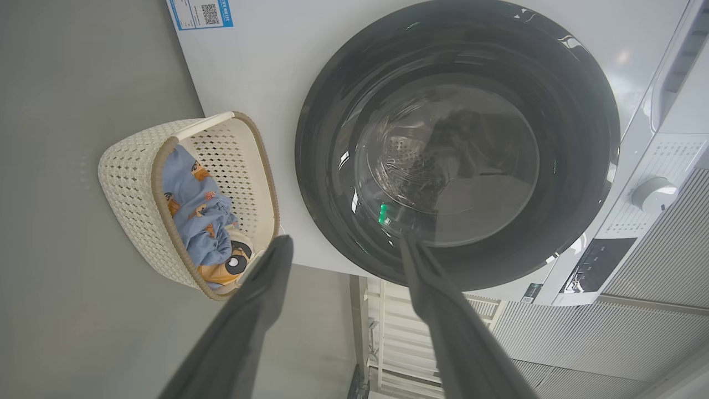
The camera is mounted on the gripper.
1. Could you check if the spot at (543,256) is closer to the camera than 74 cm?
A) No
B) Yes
B
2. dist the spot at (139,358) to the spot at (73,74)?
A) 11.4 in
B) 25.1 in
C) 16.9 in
C
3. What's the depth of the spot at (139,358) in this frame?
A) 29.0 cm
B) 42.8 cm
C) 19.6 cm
B
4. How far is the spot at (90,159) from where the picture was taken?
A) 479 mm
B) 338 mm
B
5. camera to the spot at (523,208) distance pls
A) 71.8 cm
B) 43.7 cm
B
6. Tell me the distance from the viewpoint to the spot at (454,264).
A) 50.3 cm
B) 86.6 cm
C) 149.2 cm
A
